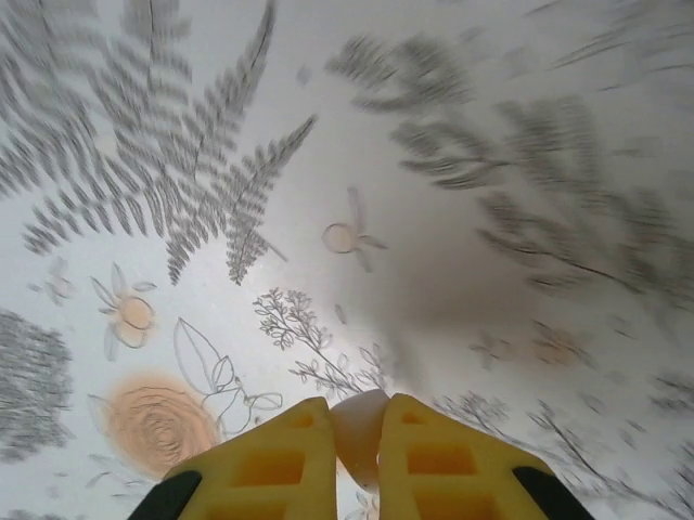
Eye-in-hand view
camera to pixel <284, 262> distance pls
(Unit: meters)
Roughly 0.116 meters

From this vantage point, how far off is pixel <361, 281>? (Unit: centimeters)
Roughly 11.4 centimeters

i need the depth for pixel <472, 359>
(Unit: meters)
Roughly 0.116 meters

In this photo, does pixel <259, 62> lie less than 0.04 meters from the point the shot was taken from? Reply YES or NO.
NO

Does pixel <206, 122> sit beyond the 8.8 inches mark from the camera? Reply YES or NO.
NO

